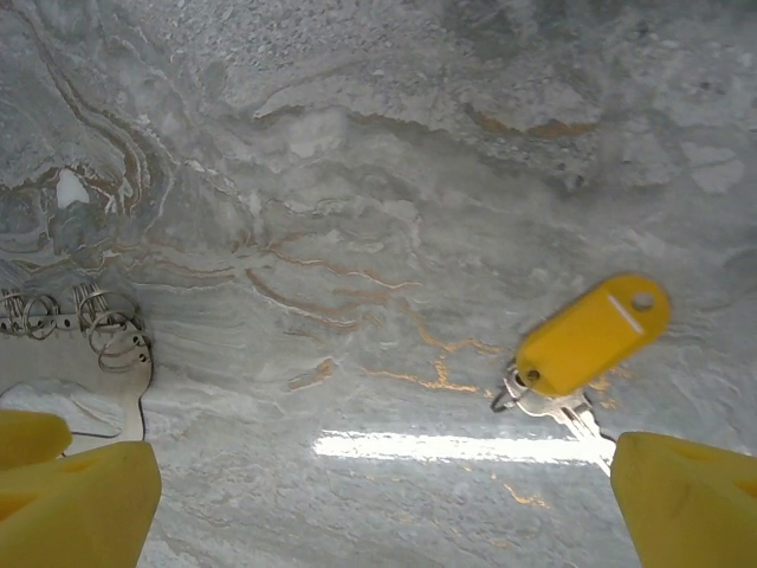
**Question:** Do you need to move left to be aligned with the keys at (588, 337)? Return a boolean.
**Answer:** false

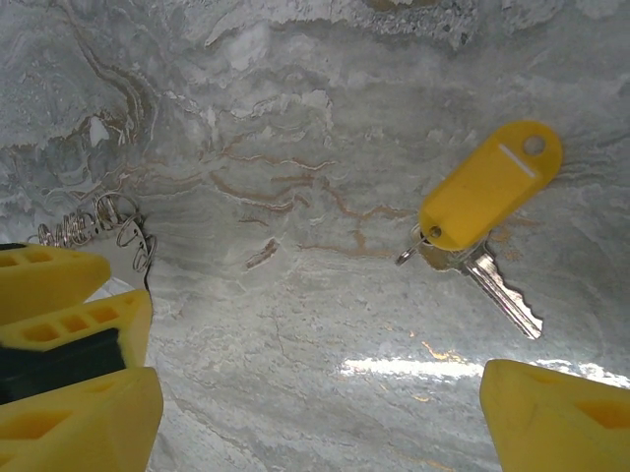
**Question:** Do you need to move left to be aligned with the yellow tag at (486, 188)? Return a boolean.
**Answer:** false

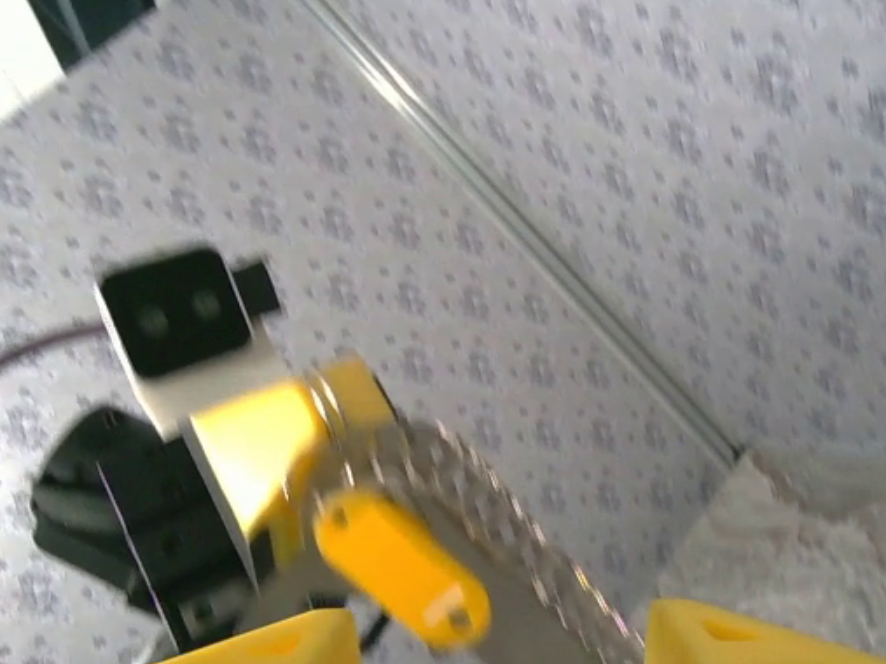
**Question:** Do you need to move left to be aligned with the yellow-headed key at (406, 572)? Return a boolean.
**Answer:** true

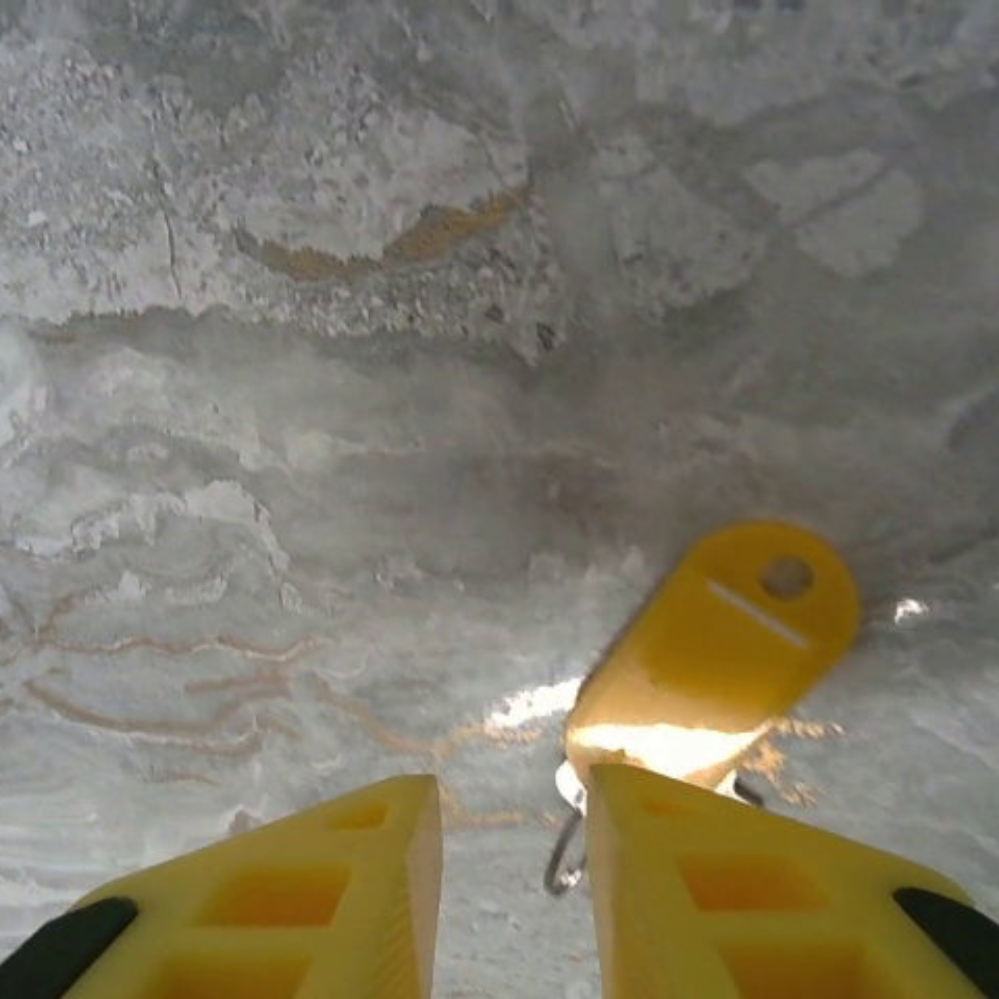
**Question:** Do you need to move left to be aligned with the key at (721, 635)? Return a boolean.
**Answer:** false

